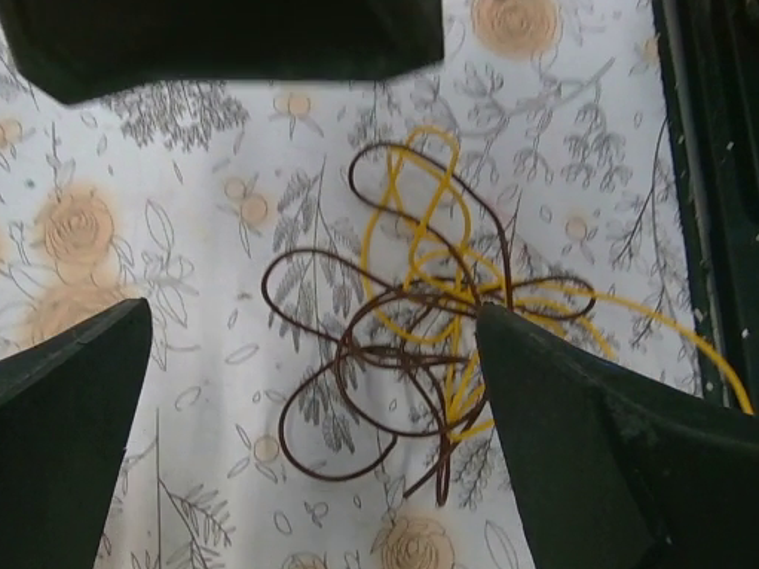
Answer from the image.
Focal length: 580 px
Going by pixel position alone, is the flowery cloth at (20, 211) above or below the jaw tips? above
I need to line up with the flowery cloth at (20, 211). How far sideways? left 0.113 metres
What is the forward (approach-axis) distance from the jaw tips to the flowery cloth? approx. 0.069 metres
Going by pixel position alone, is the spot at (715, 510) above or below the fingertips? below
